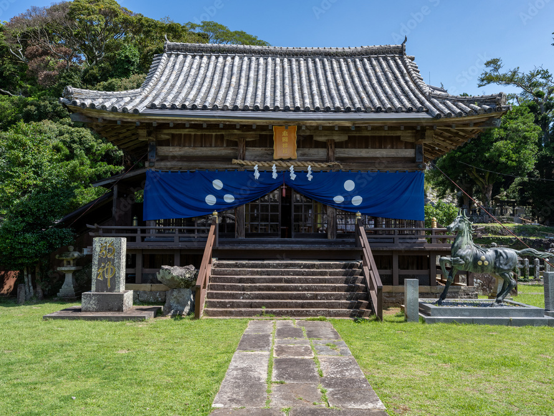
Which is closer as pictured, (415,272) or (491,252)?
(491,252)

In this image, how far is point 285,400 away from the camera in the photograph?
423cm

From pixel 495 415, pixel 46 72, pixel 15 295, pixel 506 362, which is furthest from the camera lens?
pixel 46 72

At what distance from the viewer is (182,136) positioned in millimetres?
12811

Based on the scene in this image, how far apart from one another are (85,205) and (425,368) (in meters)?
13.8

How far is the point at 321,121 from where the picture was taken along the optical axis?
1157cm

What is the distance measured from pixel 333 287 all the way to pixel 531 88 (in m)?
49.6

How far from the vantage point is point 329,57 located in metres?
16.8

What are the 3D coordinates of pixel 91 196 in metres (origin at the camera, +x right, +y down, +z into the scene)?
(-8.45, -0.51, 17.76)

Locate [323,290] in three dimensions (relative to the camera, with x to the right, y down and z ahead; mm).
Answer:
(1201, 2109, 9854)

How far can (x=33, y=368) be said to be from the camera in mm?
5420

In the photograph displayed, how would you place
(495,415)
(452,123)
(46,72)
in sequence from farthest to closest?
(46,72) > (452,123) > (495,415)

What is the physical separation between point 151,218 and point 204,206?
1.72 meters

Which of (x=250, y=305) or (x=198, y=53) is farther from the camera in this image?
(x=198, y=53)

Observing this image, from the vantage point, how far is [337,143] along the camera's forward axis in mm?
12886

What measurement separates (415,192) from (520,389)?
8.41 m

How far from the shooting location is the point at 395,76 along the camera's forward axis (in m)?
15.0

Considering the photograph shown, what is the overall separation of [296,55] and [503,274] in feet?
40.1

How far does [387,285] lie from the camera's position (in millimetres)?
11595

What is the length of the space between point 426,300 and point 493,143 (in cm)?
3216

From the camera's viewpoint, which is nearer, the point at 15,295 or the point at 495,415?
the point at 495,415

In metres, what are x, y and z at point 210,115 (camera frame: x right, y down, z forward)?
(-1.94, -2.71, 11.37)

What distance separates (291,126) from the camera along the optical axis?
487 inches
